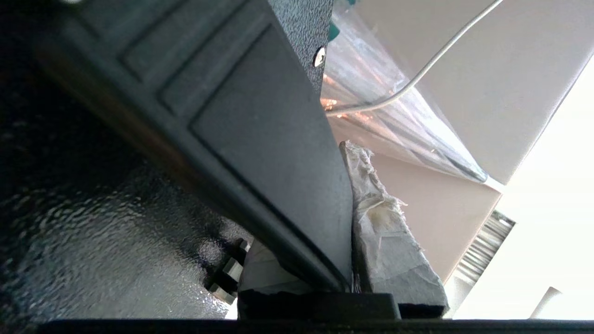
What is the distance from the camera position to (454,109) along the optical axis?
1.643 ft

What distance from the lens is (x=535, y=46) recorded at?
1.594 feet

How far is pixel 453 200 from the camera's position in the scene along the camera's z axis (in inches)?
20.21

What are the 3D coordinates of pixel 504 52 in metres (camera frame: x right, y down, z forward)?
(0.343, -0.195, 0.490)

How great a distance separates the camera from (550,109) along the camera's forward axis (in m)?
0.482

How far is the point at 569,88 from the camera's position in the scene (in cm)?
48.0

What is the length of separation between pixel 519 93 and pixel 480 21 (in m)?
0.137

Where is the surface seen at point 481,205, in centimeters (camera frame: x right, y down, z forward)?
(30.9, 6.0, 50.0)

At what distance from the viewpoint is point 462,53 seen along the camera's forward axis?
494mm

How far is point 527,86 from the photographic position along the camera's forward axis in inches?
19.17

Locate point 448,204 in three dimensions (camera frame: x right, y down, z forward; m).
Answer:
(0.261, 0.060, 0.514)

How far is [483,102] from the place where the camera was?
0.495m

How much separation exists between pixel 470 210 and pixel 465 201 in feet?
0.055

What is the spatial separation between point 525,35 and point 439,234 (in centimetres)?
36.0

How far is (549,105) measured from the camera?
483 millimetres
